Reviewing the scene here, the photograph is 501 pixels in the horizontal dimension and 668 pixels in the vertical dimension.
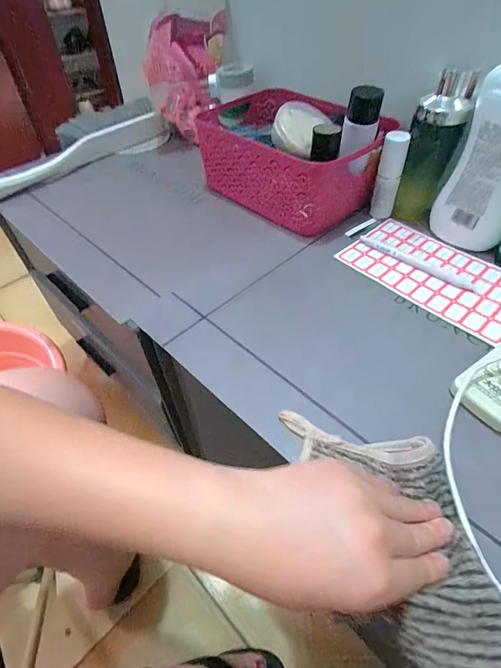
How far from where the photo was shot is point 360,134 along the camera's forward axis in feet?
1.364

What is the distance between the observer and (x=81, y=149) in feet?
1.956

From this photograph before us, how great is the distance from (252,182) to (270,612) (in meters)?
0.676

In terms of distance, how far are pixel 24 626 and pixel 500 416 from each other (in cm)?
75.6

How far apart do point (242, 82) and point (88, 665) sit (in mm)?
926

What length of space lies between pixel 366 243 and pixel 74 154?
1.599 ft

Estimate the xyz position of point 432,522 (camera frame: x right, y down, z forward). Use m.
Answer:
(0.122, 0.126, 0.243)

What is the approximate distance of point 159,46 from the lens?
0.558 meters

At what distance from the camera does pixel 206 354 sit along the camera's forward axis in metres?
0.357

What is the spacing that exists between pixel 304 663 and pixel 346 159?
0.724m

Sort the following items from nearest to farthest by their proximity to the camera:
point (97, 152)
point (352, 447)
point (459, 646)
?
1. point (459, 646)
2. point (352, 447)
3. point (97, 152)

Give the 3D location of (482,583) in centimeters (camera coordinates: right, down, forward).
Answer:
(13.7, 14.7, 21.3)

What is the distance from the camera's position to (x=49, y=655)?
22.00 inches

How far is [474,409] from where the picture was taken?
0.296 metres

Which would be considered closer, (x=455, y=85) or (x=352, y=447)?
(x=352, y=447)

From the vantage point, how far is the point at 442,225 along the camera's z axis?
44.2 centimetres

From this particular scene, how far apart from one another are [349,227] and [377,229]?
1.43 inches

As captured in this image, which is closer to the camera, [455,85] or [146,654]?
[455,85]

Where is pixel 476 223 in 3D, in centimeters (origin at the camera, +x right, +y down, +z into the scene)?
(25.3, -12.4, 40.7)

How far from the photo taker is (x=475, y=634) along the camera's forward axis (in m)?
0.205

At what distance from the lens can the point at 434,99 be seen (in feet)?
1.264

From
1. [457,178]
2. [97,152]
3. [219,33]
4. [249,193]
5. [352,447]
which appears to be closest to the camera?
[352,447]

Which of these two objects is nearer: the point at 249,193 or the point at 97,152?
the point at 249,193
